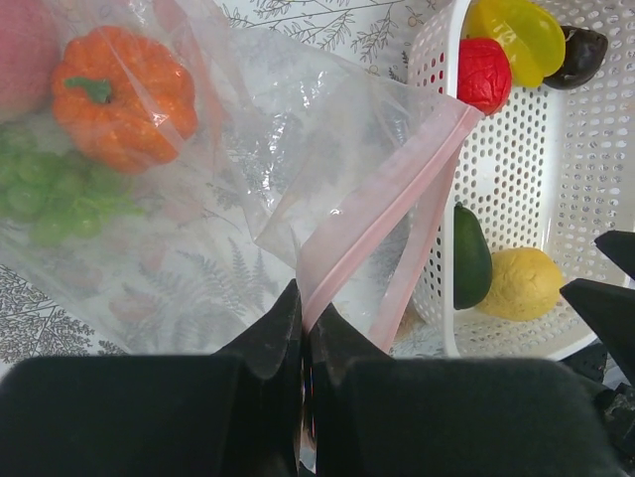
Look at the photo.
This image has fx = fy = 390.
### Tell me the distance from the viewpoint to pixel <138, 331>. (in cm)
around 31.3 centimetres

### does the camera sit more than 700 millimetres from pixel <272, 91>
no

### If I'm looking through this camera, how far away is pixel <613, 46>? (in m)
around 0.363 metres

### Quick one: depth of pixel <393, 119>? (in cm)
around 33.1 centimetres

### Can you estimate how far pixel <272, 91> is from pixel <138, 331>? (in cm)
around 21.9 centimetres

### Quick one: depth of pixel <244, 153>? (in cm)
around 30.7 centimetres

